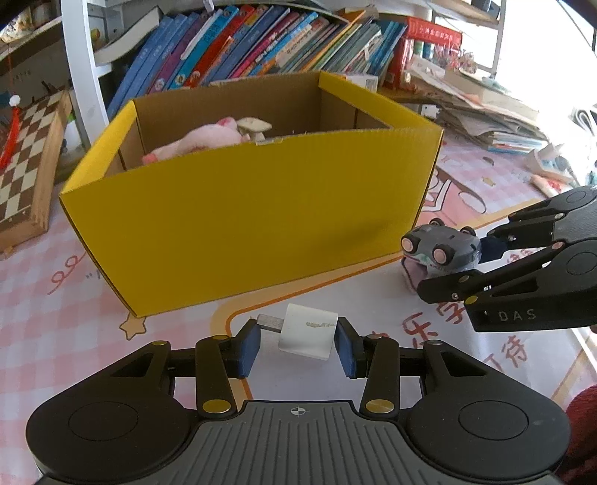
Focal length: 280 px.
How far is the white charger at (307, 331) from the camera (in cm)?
14.3
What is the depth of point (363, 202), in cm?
17.8
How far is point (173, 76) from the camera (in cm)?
38.9
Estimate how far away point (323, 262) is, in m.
0.211
